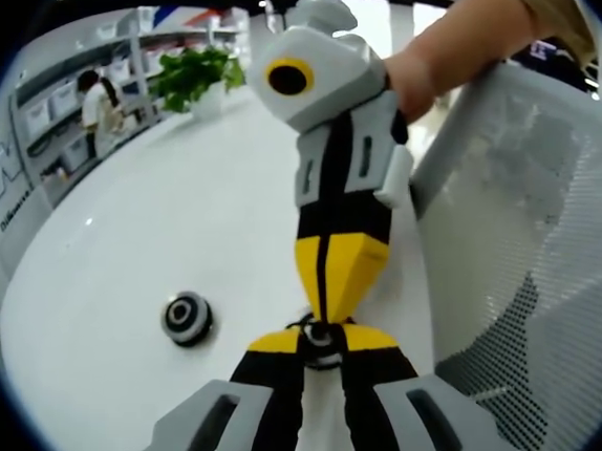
<question>Does the surface at <171, 162> lie beyond 0.2 meters of the camera? Return a boolean.</question>
<answer>true</answer>
<question>Pick the nearer of the surface at <472, 189> and the surface at <312, 247>.</question>
<answer>surface at <312, 247></answer>
<question>What is the direct line distance between the surface at <171, 162> and the surface at <312, 247>, in meters?</question>
<answer>0.462</answer>
<question>How far does the camera sit from the surface at <274, 206>, in meters?</question>
<answer>0.251</answer>
<question>Q: distance between the surface at <274, 206> and the surface at <466, 159>, in meters?</question>
<answer>0.219</answer>
